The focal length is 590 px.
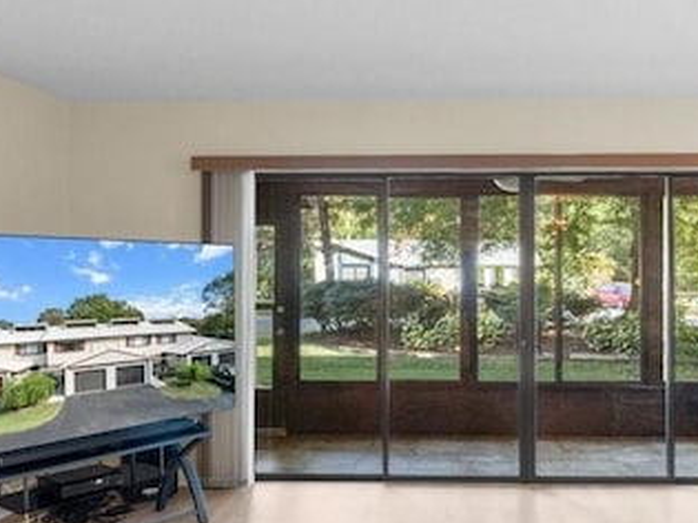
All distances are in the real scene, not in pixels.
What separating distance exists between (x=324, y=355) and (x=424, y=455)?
3.32 feet

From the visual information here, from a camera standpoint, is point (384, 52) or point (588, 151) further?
point (588, 151)

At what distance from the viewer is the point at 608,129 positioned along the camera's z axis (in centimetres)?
360

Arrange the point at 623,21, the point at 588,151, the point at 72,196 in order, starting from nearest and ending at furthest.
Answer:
the point at 623,21 < the point at 588,151 < the point at 72,196

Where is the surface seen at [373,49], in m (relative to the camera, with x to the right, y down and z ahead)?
(0.15, -1.04, 3.03)

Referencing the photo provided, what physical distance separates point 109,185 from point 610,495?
12.4 ft

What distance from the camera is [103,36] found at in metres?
3.12

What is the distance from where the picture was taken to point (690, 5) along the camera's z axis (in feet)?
7.60

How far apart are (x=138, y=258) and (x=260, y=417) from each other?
5.49 feet

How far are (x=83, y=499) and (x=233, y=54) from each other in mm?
2478

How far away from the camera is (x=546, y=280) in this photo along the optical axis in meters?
3.89

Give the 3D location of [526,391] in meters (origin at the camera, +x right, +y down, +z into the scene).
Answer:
(1.20, 0.88, 3.79)

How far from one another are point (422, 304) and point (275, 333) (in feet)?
3.60

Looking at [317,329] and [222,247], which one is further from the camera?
[317,329]

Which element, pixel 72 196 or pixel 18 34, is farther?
pixel 72 196

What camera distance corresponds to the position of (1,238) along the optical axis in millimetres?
2911

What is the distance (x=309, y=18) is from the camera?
2735 mm

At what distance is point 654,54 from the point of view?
2.85m

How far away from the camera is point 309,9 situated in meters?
2.65

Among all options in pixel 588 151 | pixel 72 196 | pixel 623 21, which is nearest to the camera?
pixel 623 21

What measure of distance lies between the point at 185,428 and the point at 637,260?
9.96 ft

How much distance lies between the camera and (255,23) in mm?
2834

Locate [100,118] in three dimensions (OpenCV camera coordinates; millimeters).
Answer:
(-1563, -915, 4256)
